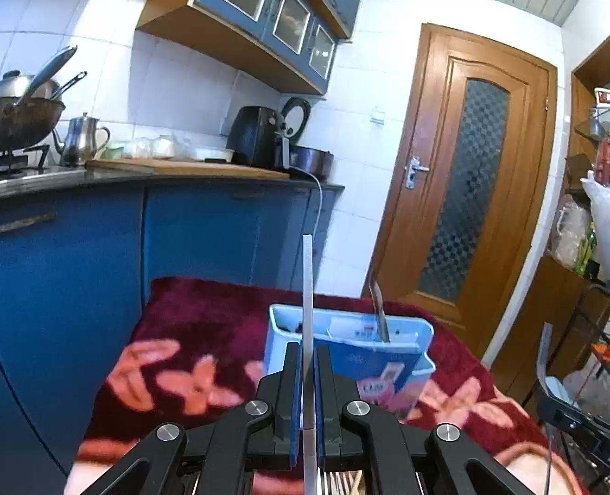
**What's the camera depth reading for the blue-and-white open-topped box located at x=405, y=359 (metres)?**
around 0.243 metres

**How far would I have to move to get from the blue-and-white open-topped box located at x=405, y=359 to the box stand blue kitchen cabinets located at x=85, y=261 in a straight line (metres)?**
around 0.539 metres

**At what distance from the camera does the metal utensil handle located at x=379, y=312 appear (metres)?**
around 0.301 metres

